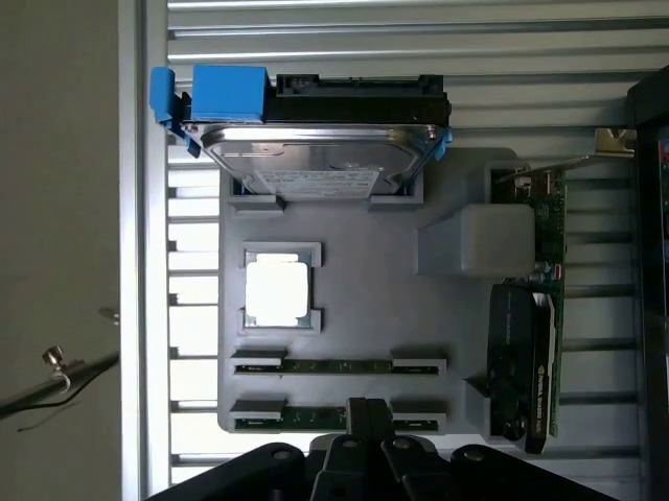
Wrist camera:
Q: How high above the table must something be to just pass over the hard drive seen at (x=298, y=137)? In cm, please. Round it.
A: 16
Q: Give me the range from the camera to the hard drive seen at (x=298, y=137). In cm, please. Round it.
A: 16
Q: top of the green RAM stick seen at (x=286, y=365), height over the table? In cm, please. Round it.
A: 2
